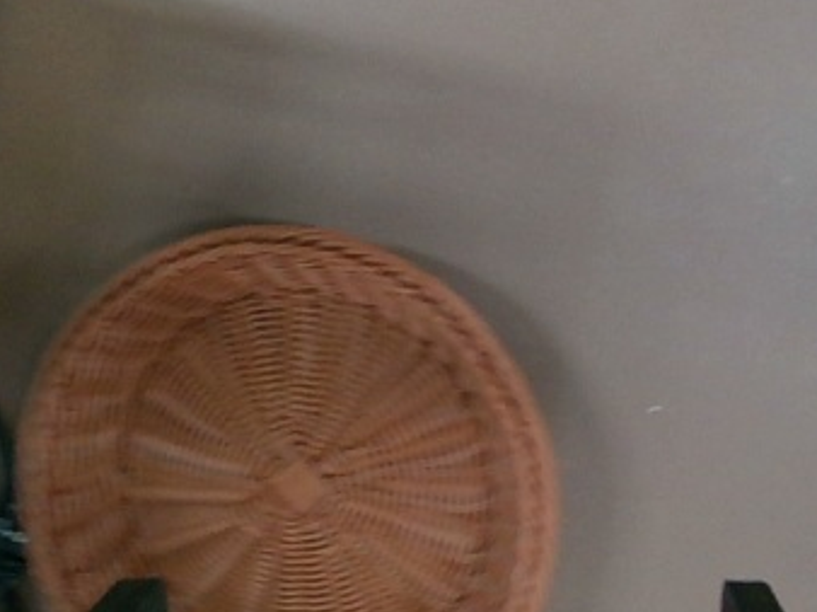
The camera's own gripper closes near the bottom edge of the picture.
<question>I need to line up with the basket located at (276, 426). How far sideways (centimeters)? No need to be exact. Say it as you would aloud.</question>
<answer>twelve centimetres left</answer>
<question>The basket located at (276, 426) — how far ahead of the fingertips along the approach axis (centimeters)? No need to be exact. Say it as you would aloud.</question>
<answer>thirty-six centimetres</answer>
